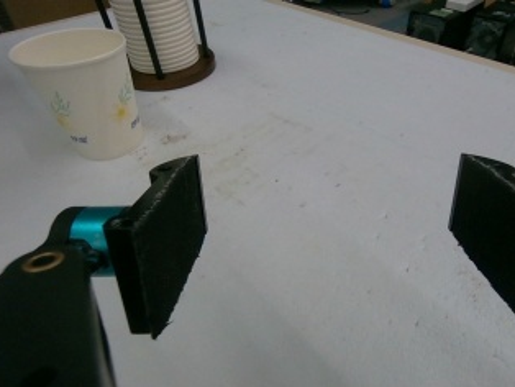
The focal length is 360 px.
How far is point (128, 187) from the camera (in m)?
0.26
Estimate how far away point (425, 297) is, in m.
0.19
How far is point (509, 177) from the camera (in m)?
0.09
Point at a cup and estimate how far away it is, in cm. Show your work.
Location: (53, 54)
Opposite edges: (63, 30), (88, 159)
Size in pixels = √((88 − 63)² + (159 − 30)²) = 131 px
Physical size ≈ 9.8 cm
Distance = focal length × physical size ÷ size in pixels = 360 × 9.8 ÷ 131 = 26.9 cm
